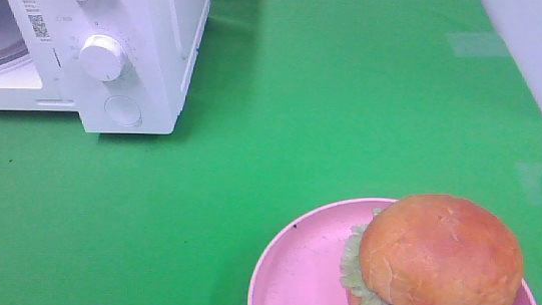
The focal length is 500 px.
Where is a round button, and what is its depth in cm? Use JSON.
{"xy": [122, 108], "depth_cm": 48.8}
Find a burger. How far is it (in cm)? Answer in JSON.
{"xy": [434, 257], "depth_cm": 30.3}
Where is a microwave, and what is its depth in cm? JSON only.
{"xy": [106, 59], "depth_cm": 43.2}
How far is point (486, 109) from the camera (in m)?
0.537
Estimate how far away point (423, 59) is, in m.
0.603
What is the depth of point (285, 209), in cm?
45.6
